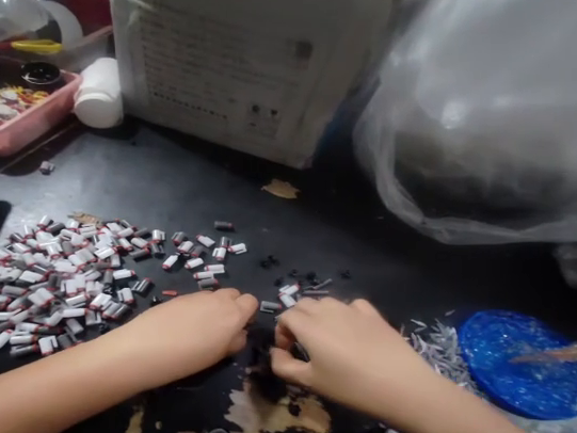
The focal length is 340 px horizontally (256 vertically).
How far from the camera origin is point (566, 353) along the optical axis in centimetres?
34.5

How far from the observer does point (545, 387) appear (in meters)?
0.33

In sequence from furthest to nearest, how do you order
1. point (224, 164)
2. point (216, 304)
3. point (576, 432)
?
point (224, 164), point (576, 432), point (216, 304)

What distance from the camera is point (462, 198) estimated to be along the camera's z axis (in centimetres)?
49.1

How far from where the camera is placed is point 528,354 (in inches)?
13.24

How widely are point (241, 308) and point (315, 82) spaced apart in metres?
0.31

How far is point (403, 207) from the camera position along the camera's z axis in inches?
16.86

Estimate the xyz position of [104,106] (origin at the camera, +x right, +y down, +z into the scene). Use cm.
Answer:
(-24.6, -19.6, 45.2)

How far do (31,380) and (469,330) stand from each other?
38.3 cm

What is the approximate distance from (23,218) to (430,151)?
0.47 metres

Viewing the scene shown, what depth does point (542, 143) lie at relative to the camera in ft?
1.34

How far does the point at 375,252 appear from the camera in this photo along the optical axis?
0.43 metres

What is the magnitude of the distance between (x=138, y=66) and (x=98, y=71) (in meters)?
0.10

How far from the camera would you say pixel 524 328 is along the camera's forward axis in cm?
38.3

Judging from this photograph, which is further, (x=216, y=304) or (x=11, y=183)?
(x=11, y=183)

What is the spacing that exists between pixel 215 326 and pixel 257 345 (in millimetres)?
95

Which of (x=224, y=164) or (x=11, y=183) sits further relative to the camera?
(x=224, y=164)

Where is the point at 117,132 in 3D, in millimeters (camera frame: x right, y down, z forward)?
(-241, -158, 473)

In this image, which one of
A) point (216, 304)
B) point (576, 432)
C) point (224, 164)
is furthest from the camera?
point (224, 164)

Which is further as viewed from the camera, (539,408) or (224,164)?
(224,164)

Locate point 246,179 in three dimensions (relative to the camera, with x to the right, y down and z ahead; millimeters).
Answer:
(-58, -65, 468)

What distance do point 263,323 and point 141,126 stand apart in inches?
16.05

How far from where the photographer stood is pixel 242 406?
251 mm
